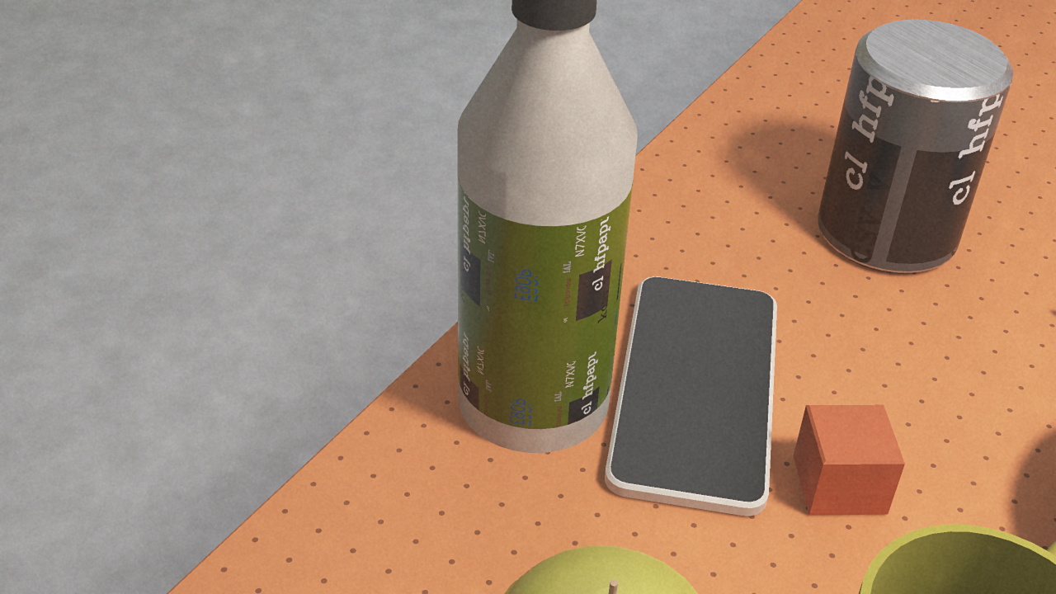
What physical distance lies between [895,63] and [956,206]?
0.081 m

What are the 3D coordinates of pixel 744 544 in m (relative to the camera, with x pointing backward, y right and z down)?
(-0.510, 0.088, 0.101)

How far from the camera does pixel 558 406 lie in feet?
1.730

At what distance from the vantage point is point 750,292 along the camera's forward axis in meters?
0.619

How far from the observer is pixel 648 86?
2351mm

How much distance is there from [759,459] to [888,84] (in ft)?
0.619

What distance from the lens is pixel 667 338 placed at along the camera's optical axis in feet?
1.940

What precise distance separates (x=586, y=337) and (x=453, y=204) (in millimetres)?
1554

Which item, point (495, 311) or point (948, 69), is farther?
point (948, 69)

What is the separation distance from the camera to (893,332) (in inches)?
24.13

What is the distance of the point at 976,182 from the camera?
623 mm

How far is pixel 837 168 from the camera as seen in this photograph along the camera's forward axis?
2.089ft

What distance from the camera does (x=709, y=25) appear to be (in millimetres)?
2542

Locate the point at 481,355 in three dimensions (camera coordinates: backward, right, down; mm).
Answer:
(-519, -19, 24)

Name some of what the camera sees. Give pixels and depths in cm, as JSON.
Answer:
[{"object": "can", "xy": [912, 143], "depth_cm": 59.4}, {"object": "bottle", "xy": [542, 233], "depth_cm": 46.7}]

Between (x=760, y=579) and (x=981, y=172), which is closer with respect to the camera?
(x=760, y=579)

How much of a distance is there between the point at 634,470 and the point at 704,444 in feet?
0.115

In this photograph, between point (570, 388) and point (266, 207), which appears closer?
point (570, 388)
